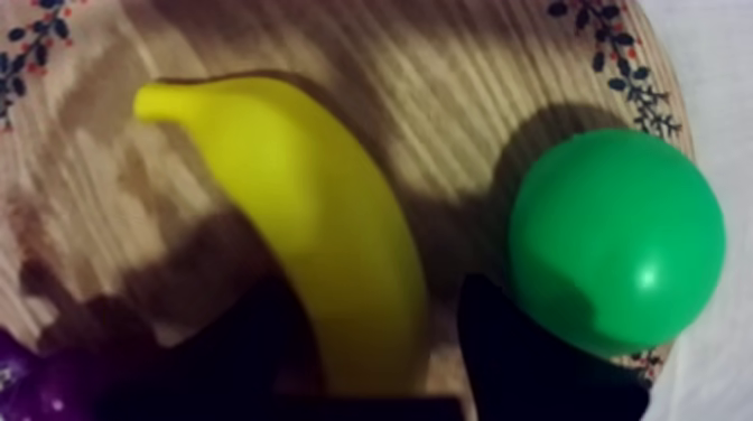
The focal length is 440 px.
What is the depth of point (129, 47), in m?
0.11
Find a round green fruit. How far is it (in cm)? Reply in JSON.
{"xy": [616, 241], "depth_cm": 8.8}
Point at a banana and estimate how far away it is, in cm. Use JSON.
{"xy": [304, 214], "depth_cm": 9.6}
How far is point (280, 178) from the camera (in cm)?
9.5
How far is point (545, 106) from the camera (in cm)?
13.0
